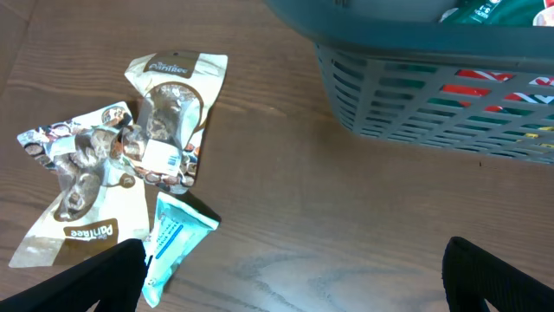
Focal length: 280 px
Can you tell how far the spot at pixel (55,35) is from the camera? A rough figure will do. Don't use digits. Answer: Fifty centimetres.
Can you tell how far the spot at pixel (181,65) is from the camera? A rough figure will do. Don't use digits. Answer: Forty-one centimetres.
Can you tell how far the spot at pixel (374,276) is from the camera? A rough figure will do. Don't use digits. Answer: Thirty-four centimetres.
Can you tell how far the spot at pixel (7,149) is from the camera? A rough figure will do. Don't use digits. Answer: Forty-six centimetres.
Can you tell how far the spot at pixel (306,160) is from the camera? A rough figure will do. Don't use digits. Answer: Thirty-nine centimetres.
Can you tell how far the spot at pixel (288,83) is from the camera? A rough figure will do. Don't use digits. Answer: Forty-two centimetres.
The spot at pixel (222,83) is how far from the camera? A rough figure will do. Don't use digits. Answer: Forty-two centimetres.
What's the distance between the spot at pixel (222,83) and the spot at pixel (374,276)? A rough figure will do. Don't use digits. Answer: Thirty-four centimetres.
